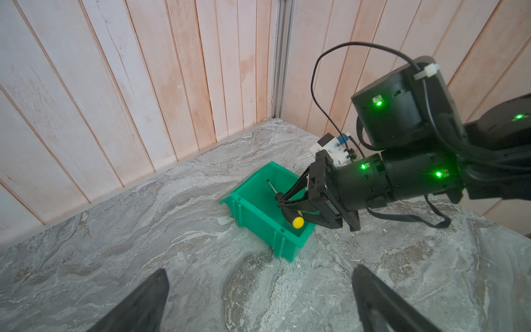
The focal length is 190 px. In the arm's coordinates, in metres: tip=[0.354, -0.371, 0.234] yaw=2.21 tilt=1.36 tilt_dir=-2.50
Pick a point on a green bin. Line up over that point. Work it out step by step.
Green bin: at (253, 215)
Where the gripper would land: below the image
Error right in the image ~ -0.013 m
Error up in the image ~ 0.149 m
Image right, in the arm's axes = (cos(yaw), sin(yaw)) = (cos(2.21), sin(2.21)) = (-0.597, 0.803)
Image up, in the arm's axes = (-sin(yaw), cos(yaw)) = (-0.803, -0.597)
Move = error right * image right + error up * image up = -0.013 * (-0.597, 0.803) + 0.149 * (-0.803, -0.597) = (-0.112, -0.099) m
Goal = tip + move = (0.354, -0.371) + (-0.112, -0.099) = (0.242, -0.470) m
Length of the move = sqrt((-0.112)**2 + (-0.099)**2) = 0.149 m
Lined up to begin with (within 0.02 m)? 0.149 >= 0.02, so no
